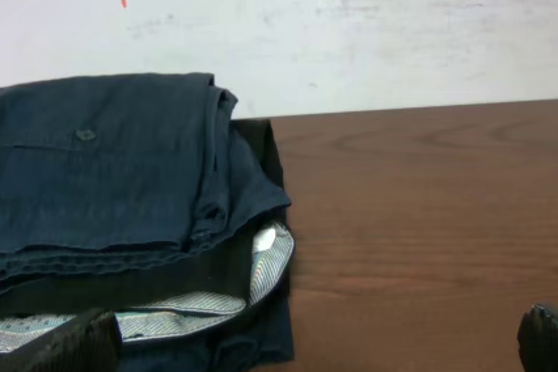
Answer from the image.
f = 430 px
(1) Tell me: right or left, which way does the cloth near <84, 176> have to move to be centred across the width of the photo?
1: left
2: right
Solution: 2
(2) Are the robot's fingers to the left of the small dark button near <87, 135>?
1: No
2: Yes
Solution: 1
